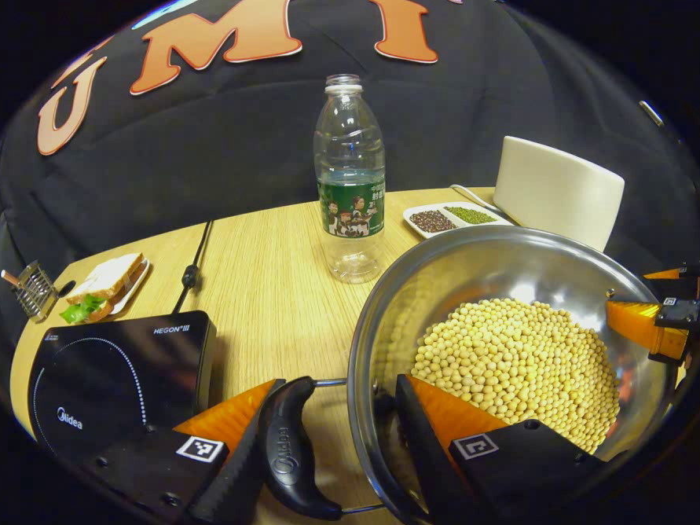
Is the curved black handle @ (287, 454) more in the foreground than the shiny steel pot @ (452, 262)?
Yes.
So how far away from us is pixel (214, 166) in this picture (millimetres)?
423 millimetres.
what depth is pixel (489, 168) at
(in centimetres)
56.4 centimetres.
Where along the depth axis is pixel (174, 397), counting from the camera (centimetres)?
10.4 centimetres.
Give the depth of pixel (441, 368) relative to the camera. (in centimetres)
15.7 centimetres.
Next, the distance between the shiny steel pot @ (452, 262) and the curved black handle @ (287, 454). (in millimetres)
178 millimetres.
